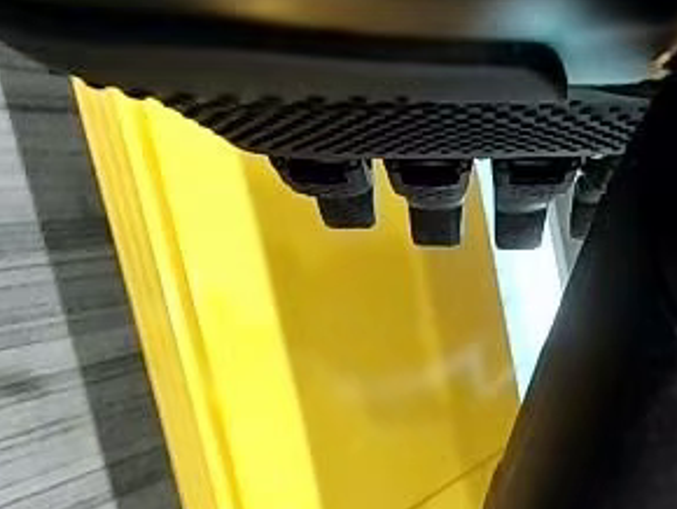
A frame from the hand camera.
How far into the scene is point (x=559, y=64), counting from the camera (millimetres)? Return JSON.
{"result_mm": 59}
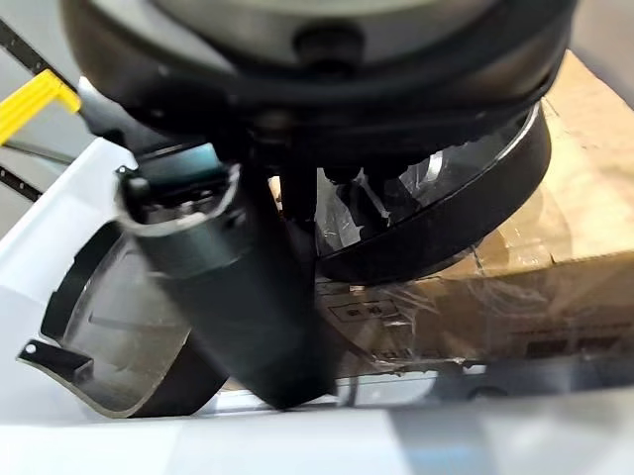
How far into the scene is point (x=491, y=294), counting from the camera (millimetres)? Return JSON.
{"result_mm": 141}
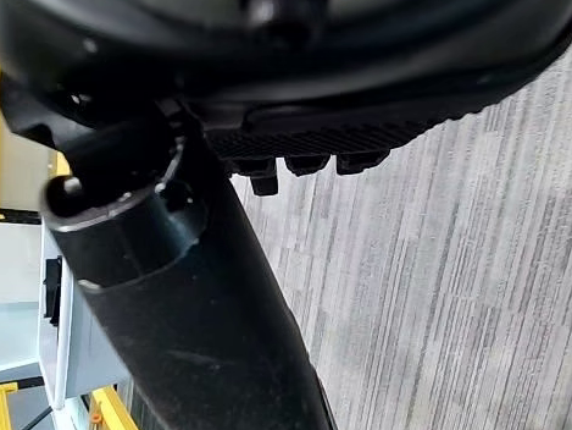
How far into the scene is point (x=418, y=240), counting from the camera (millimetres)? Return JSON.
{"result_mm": 689}
